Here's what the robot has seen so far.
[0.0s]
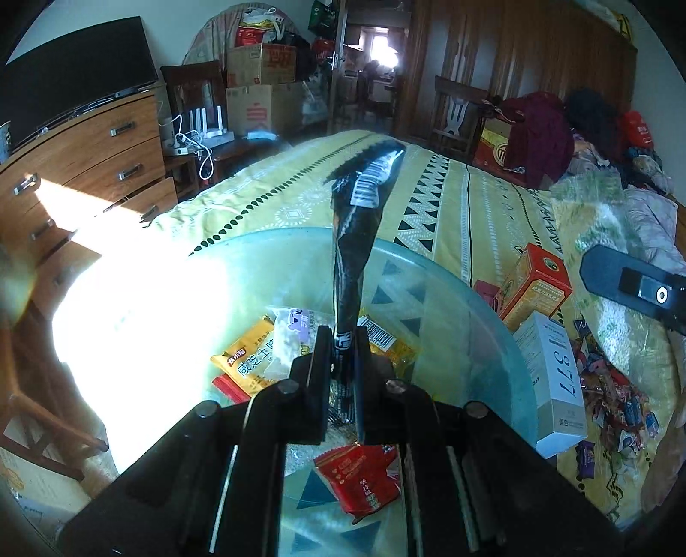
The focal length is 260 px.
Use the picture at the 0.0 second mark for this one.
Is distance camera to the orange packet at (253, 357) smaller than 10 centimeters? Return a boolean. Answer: false
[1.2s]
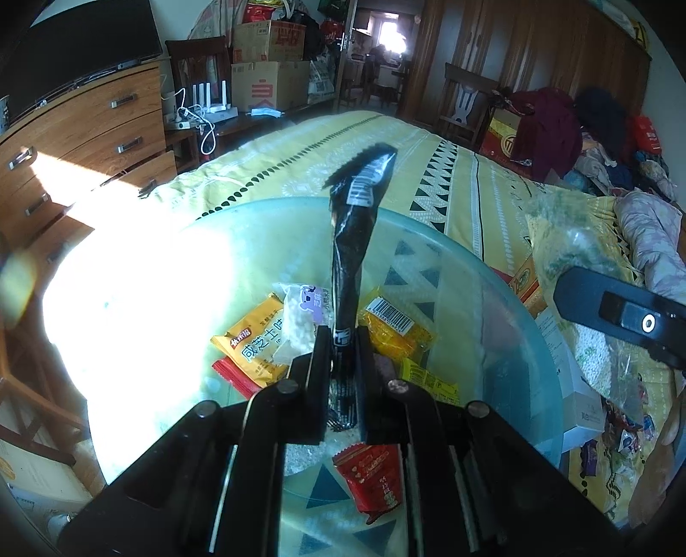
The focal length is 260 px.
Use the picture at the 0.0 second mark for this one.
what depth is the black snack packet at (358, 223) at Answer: 8.7 centimeters
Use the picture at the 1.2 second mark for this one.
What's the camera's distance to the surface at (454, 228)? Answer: 48.6 centimeters
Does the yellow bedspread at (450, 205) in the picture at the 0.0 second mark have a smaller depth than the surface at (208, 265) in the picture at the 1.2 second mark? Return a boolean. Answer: false
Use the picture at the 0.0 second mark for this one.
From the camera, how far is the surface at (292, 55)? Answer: 120.3 centimeters
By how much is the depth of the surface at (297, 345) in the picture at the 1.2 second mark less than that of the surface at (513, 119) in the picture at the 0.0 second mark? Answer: 85.8 centimeters
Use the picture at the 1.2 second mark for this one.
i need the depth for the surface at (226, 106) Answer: 102.8 centimeters
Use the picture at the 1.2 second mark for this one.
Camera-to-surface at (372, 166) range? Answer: 8.3 centimeters
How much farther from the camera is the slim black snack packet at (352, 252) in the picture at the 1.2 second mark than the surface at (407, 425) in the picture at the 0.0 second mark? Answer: 2.7 centimeters
